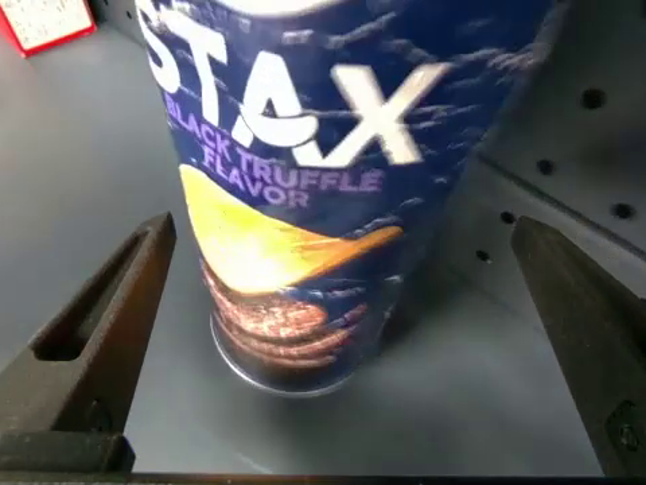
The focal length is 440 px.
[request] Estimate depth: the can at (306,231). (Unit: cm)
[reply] Around 8.5 cm.
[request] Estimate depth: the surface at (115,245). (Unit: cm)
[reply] Around 19.9 cm.
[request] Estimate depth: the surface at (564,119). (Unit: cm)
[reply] Around 13.3 cm.
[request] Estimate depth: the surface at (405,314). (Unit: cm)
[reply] Around 19.0 cm.
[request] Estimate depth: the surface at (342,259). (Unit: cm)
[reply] Around 9.2 cm.
